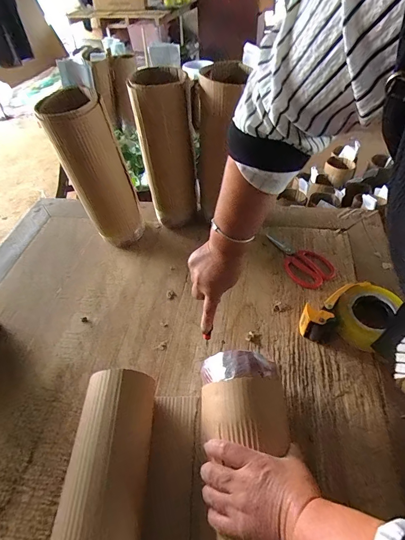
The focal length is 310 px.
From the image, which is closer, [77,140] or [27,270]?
[77,140]

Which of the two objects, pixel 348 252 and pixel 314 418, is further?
pixel 348 252

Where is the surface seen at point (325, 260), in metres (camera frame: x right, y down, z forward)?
(0.279, -0.021, 0.704)

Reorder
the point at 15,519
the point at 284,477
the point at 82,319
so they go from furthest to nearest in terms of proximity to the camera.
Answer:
the point at 82,319
the point at 15,519
the point at 284,477

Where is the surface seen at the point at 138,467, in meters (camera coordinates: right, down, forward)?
(-0.082, 0.250, 0.394)

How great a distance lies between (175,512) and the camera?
0.42m

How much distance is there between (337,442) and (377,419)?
0.08m

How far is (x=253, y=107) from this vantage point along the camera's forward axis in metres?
0.34

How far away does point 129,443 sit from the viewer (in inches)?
15.97

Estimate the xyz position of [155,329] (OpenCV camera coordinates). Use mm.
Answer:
(-94, 118, 621)

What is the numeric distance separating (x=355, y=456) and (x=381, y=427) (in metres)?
0.07

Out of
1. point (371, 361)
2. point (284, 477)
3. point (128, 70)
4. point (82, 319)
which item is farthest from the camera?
point (128, 70)

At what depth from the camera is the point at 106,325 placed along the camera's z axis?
63.1 centimetres

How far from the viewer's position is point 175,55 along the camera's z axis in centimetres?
59.8

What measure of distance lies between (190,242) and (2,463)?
0.55 m

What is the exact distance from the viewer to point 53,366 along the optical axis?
57.2 centimetres

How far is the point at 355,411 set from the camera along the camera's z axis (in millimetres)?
496

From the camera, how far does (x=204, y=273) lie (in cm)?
49.5

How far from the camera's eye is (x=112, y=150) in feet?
2.04

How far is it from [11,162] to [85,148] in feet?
6.71

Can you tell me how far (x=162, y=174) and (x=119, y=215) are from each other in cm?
14.1

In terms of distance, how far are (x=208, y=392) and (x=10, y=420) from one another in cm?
34.4

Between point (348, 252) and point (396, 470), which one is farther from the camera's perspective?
point (348, 252)
